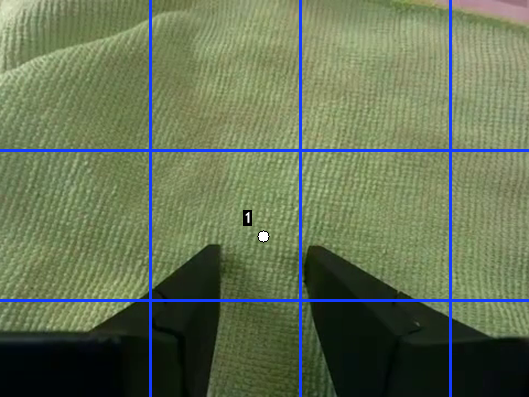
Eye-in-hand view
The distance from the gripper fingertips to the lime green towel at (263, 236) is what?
9 millimetres.
